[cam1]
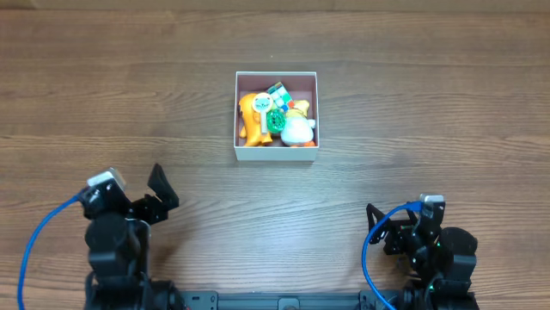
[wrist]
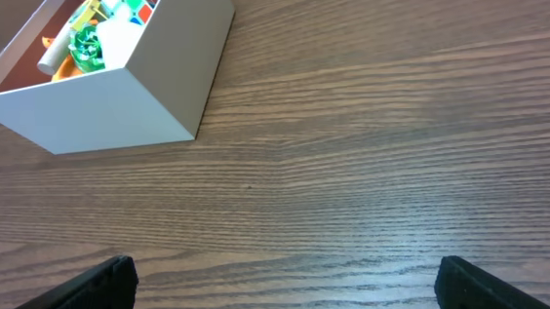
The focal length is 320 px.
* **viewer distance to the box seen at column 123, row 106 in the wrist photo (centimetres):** 25.7
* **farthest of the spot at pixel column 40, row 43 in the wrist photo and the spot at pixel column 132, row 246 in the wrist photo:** spot at pixel column 40, row 43 in the wrist photo
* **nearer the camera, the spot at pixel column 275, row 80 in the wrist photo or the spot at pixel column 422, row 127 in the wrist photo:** spot at pixel column 422, row 127 in the wrist photo
